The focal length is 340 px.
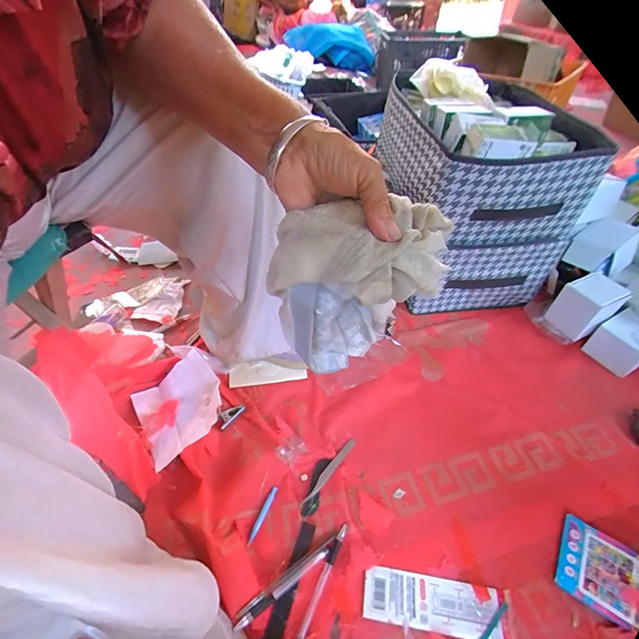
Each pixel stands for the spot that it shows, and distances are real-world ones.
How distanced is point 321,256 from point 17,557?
0.745 feet

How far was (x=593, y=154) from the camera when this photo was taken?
53.6 cm

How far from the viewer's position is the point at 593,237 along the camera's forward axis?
0.708 meters

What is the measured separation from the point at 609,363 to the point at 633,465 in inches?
7.85

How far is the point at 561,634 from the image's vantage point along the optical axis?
385mm

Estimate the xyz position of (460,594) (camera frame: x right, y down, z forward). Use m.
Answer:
(0.170, 0.333, 0.409)

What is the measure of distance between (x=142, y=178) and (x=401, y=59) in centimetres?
189.3

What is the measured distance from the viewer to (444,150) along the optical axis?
0.500 meters

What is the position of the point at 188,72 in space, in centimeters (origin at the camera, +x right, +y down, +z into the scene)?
(-9.7, -18.3, 25.1)

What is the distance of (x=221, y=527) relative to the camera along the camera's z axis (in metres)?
0.434

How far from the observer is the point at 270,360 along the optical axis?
0.646 m

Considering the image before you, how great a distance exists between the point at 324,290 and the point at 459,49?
6.051 feet

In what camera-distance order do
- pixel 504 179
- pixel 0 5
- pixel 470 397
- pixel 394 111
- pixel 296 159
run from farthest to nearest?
pixel 394 111, pixel 470 397, pixel 504 179, pixel 296 159, pixel 0 5

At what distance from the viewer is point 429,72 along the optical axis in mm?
638

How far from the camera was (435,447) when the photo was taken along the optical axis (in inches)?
20.79

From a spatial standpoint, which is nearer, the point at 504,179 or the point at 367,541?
the point at 367,541

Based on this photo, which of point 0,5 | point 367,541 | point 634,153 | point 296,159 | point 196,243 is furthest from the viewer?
point 634,153

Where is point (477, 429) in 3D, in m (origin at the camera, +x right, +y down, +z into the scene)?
(0.254, 0.177, 0.543)

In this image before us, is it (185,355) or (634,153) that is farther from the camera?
(634,153)

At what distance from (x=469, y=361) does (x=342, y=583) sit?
420 millimetres

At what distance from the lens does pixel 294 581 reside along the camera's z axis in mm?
403

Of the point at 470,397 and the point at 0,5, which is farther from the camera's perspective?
the point at 470,397

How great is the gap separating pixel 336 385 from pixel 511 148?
455 millimetres
